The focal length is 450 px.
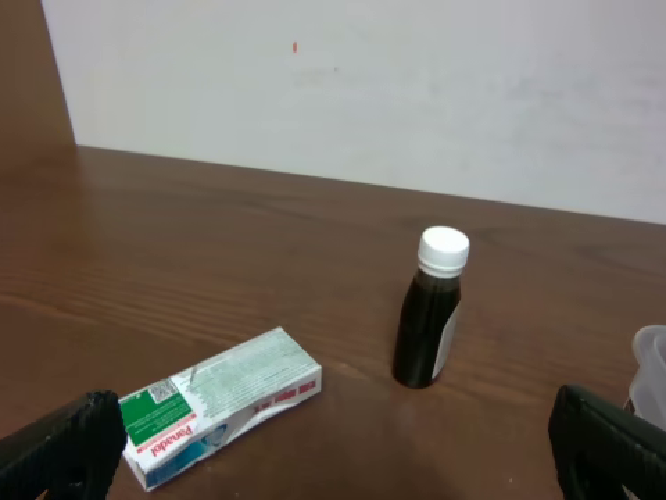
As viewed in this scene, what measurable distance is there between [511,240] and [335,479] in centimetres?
35.2

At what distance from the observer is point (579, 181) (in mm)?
557

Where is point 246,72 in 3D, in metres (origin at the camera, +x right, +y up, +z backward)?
(-0.113, 0.229, -0.581)

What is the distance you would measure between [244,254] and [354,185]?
0.221 m

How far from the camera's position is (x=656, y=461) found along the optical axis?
65mm

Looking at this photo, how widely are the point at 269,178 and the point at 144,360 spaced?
0.354m

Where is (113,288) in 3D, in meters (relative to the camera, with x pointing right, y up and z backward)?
(-0.196, -0.034, -0.398)

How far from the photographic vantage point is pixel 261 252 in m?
0.463

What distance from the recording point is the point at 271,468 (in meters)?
0.262

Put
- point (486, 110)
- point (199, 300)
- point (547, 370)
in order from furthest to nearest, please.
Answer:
point (486, 110)
point (199, 300)
point (547, 370)

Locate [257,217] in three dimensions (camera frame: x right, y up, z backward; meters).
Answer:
(-0.089, 0.038, -0.526)

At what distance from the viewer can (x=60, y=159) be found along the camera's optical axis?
65.0 cm

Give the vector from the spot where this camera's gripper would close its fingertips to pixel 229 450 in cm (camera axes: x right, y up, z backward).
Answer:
(-6.0, -8.7, -17.5)

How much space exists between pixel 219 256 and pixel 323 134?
0.239 metres

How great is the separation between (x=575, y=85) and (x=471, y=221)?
0.188 metres

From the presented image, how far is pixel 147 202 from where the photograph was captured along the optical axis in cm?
54.6

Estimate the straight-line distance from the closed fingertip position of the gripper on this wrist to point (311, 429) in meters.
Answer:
0.207

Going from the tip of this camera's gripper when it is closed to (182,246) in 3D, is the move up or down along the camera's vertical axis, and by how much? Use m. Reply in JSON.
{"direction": "up", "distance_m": 0.038}

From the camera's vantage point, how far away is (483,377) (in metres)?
0.333

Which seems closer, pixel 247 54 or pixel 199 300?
pixel 199 300

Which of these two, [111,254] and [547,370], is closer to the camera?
[547,370]

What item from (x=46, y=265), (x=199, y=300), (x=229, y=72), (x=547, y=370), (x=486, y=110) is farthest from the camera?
(x=229, y=72)

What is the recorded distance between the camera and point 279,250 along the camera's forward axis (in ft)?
1.535

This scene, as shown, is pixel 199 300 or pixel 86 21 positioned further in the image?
pixel 86 21

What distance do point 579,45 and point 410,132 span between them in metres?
0.203

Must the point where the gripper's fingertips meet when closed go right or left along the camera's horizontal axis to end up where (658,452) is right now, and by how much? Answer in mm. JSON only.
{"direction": "right", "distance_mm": 50}

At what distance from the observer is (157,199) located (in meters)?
0.555
